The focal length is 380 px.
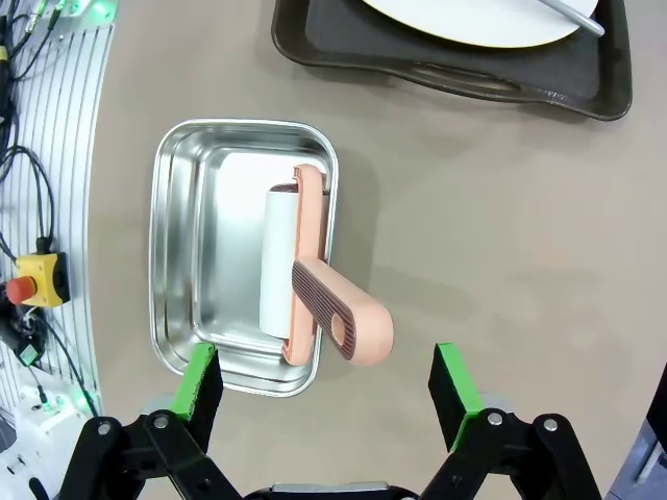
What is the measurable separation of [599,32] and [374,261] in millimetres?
267

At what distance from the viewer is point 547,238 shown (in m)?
0.267

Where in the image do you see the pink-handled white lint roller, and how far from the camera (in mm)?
(278, 260), 247 mm

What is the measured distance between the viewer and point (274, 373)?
10.69 inches

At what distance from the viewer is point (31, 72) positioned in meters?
0.446

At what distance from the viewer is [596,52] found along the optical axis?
9.16 inches

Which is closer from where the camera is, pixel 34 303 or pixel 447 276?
pixel 447 276

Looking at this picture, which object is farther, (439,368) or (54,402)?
(54,402)

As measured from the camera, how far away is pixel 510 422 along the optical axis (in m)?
0.092

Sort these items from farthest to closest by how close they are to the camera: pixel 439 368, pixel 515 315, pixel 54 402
pixel 54 402 > pixel 515 315 > pixel 439 368

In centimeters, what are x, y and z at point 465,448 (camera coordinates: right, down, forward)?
(3.2, 4.7, 8.1)

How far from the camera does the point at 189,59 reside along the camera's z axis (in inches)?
10.98

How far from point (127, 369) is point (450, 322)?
30.8cm

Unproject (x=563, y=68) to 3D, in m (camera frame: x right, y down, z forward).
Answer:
(0.185, -0.152, 0.241)

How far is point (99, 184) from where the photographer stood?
30.4 centimetres

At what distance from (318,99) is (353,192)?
77mm

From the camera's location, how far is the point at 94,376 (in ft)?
1.682

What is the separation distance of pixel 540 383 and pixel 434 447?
0.110 meters

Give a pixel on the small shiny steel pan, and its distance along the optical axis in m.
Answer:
(188, 260), 0.292 m
